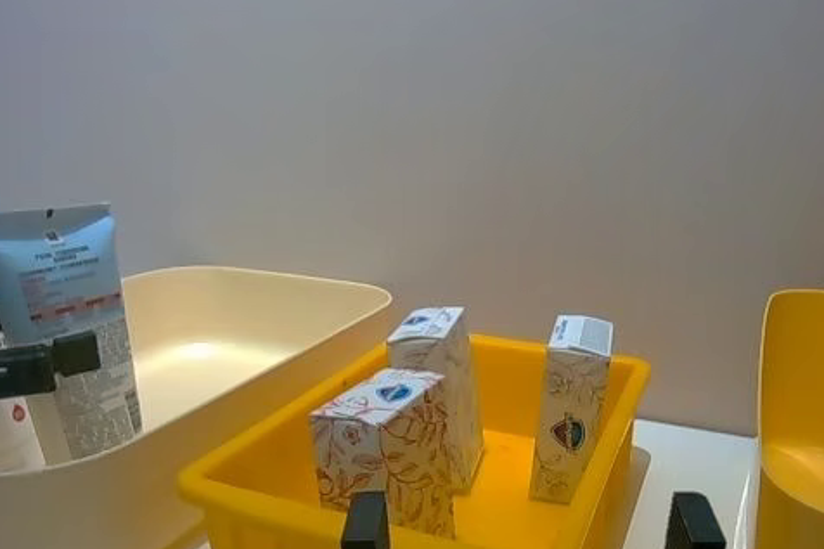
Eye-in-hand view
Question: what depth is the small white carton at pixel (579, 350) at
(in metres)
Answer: 0.370 metres

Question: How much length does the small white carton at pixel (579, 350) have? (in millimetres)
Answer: 110 millimetres

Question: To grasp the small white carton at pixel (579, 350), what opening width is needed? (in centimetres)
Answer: 3.4 centimetres

